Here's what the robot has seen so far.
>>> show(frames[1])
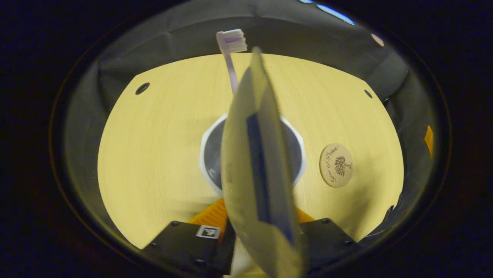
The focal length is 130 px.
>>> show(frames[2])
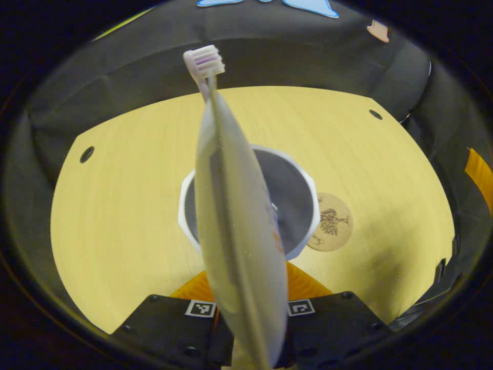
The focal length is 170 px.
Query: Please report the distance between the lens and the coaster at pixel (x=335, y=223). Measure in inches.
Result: 9.0
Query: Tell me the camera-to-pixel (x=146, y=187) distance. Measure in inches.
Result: 9.8
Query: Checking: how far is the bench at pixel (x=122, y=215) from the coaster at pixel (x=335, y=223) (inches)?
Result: 14.1
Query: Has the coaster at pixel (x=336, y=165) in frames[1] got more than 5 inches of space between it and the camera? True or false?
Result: true
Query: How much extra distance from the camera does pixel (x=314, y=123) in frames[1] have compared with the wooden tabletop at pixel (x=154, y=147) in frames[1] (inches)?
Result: 1.5
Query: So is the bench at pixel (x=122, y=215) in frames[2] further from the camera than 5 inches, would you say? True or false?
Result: true
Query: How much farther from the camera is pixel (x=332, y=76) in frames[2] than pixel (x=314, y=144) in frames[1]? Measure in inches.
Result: 5.7
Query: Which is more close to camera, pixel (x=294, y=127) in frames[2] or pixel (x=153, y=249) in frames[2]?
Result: pixel (x=153, y=249) in frames[2]
